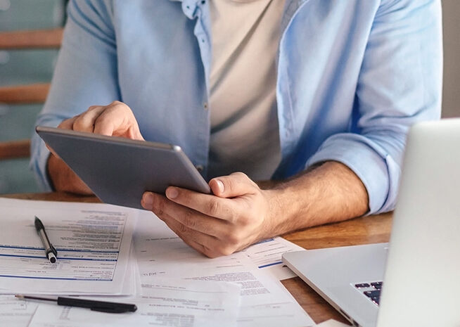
The camera sees the spot at pixel 406,277 at a depth of 88.4 cm.
The camera sees the spot at pixel 106,226 at a depth of 125.4 cm.
The camera sees the ballpoint pen on papers located at 86,304 at a depth of 100.2 cm.
